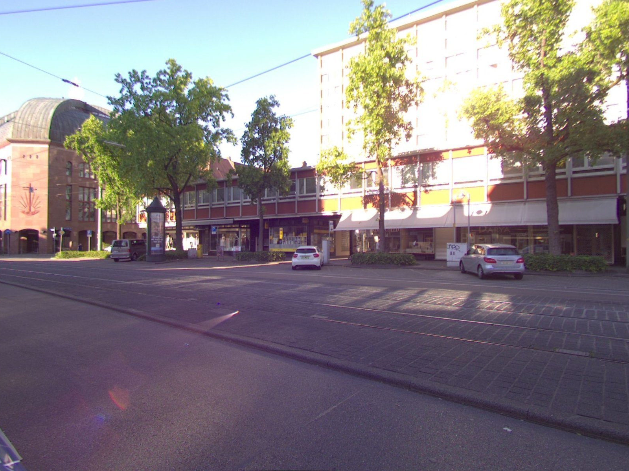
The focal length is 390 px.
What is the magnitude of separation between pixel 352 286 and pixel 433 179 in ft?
60.2

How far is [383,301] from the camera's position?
30.4ft

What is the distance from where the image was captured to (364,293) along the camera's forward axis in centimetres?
1060

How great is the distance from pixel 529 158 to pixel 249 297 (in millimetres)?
19342

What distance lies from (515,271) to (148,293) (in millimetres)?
14886

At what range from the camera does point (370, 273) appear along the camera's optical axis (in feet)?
70.3

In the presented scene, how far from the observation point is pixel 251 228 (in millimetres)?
43306

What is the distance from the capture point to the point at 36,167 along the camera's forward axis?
54.8 metres

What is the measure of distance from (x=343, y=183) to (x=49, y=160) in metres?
50.4

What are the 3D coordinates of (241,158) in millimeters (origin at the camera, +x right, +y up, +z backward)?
(-6081, 6286, -32509)

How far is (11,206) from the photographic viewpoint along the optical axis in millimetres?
54067

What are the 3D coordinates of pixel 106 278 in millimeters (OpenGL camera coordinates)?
(-8310, -1670, -15231)

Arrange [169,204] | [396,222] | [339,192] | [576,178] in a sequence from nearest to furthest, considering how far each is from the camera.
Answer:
[576,178]
[396,222]
[339,192]
[169,204]

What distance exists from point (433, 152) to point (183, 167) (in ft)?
71.8

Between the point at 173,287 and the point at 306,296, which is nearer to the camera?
the point at 306,296

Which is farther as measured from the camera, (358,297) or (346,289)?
(346,289)

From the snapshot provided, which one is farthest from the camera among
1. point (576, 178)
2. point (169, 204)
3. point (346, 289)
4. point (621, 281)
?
point (169, 204)

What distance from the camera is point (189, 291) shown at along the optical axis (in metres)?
11.3

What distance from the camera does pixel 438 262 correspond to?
2866 cm

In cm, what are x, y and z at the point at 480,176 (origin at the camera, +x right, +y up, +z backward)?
(1105, 382, -2685)

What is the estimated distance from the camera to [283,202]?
3618 cm

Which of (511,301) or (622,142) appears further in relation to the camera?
(622,142)

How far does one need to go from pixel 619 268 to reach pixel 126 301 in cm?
2446
